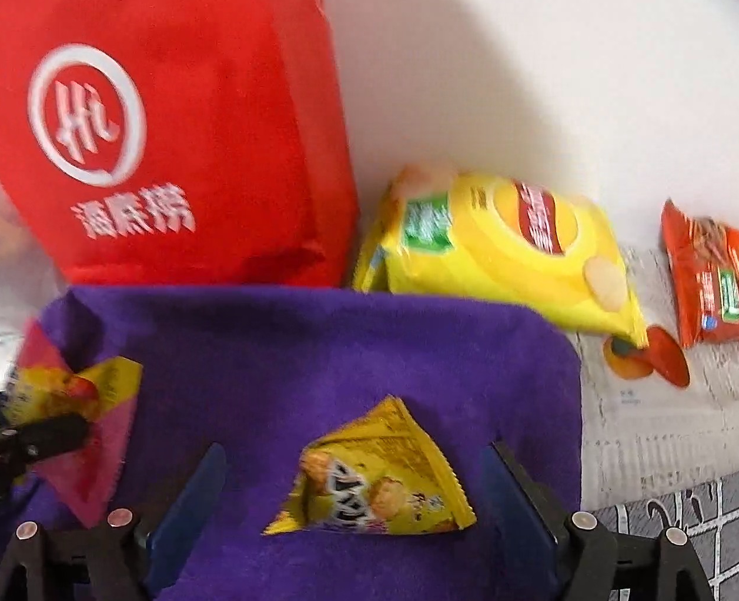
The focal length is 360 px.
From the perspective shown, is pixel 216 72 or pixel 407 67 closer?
pixel 216 72

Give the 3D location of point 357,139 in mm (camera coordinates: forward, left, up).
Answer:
(246, 7, 118)

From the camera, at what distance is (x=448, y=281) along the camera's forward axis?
188 millimetres

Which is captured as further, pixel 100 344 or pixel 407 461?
pixel 100 344

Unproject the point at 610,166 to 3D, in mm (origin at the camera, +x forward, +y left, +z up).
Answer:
(228, -191, 113)

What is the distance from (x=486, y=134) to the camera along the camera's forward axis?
0.233 metres

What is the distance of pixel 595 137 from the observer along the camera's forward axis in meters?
0.216

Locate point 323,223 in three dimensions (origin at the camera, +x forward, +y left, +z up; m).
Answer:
(0.175, 0.022, 0.038)

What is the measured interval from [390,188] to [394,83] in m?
0.076

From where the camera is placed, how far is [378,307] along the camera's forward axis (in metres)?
0.182

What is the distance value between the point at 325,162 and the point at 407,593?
20.3 cm

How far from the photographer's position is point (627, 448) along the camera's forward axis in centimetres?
14.9

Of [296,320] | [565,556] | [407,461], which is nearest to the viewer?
[565,556]

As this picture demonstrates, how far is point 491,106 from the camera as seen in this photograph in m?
0.217

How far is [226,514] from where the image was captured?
0.453 ft

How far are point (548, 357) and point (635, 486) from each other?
89 millimetres

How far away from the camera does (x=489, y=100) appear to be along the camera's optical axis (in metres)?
0.215

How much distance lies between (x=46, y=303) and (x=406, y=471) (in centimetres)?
32.2

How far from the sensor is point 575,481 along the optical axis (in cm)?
11.8

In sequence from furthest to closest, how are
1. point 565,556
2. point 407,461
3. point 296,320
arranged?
point 296,320 > point 407,461 > point 565,556

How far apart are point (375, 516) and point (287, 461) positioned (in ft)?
0.206

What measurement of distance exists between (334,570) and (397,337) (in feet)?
0.385

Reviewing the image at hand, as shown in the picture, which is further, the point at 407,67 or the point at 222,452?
the point at 407,67
